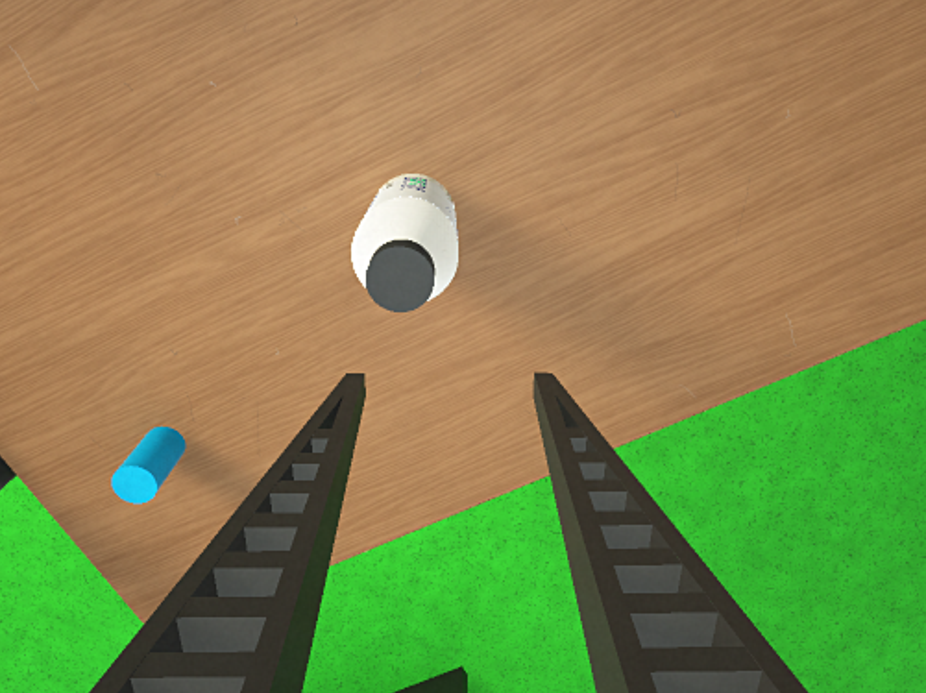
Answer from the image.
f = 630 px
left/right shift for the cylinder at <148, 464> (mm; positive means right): -193
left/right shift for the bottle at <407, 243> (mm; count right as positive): -18
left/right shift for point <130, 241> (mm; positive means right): -201
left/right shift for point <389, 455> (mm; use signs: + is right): -45
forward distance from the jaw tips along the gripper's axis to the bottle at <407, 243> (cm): 14.5
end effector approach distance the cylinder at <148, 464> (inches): 8.6
